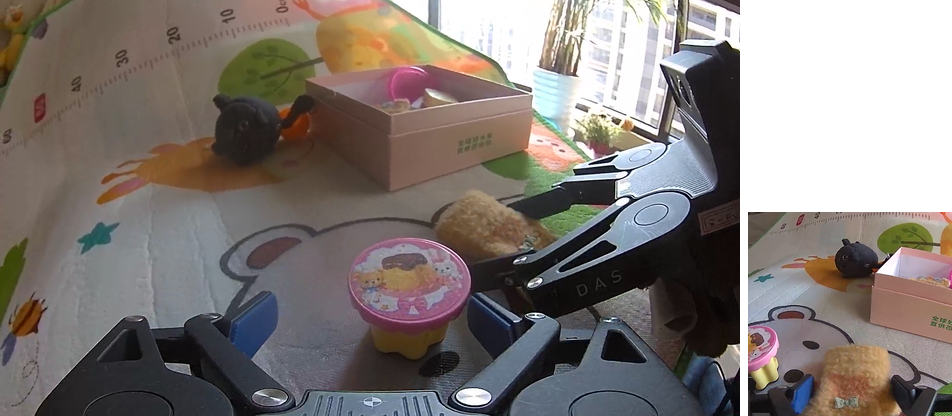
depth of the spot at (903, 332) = 22 centimeters
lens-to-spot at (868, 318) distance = 25 centimeters
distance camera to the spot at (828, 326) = 24 centimeters
